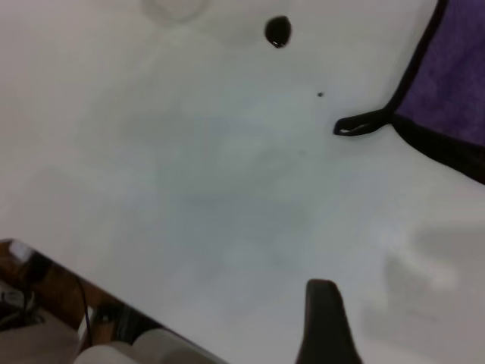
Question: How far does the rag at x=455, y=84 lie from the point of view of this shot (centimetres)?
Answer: 36.5 centimetres

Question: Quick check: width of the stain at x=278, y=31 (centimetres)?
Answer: 2.6 centimetres

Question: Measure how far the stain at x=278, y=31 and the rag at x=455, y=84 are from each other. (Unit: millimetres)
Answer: 165 millimetres

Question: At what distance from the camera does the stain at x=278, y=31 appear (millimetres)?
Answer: 438 millimetres

